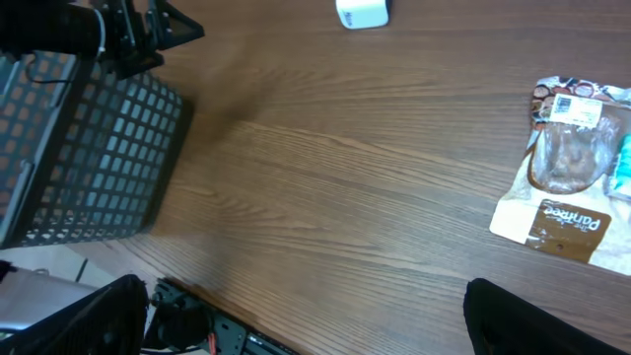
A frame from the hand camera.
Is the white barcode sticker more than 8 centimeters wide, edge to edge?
No.

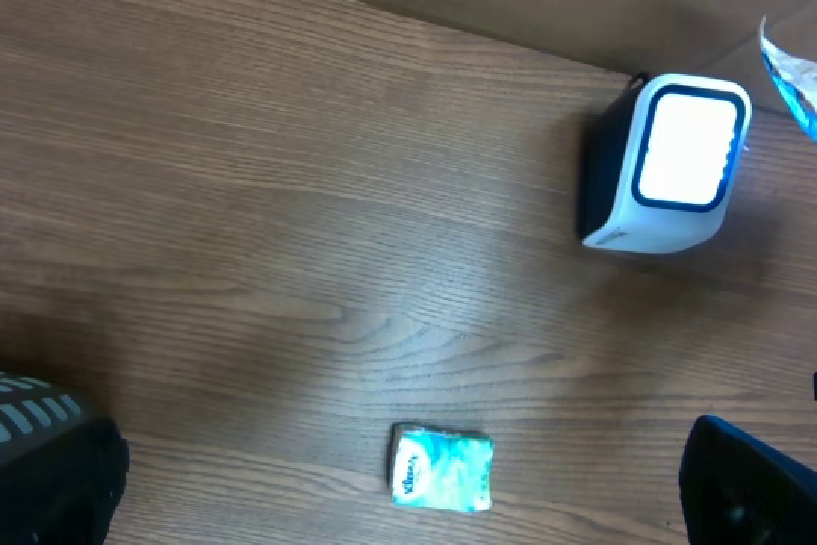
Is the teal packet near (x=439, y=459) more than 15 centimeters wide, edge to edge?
No.

